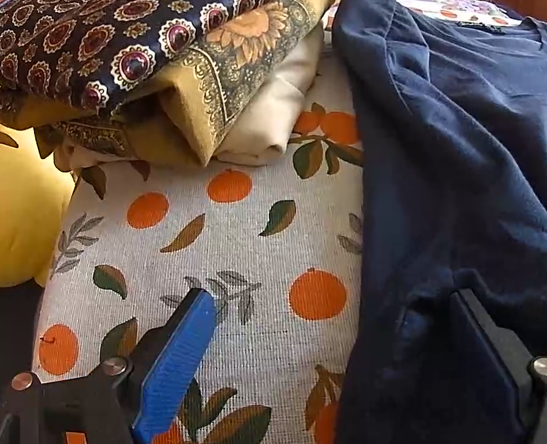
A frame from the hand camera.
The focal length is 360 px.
- Is the separation between the spot at pixel (96, 359) and the camera under 0.2 m? Reply YES or NO.
- YES.
- closer to camera: the spot at pixel (254, 276) or the spot at pixel (153, 76)?
- The spot at pixel (153, 76).
- At what distance from the camera does the navy T-shirt at pixel (482, 163) appear?
- 0.129 m.
- What is the distance between the camera and the orange-print sheet at pixel (245, 244)?
- 0.144 m.
- Tell me the distance from the viewpoint to the spot at pixel (532, 138).
- 0.149 m.
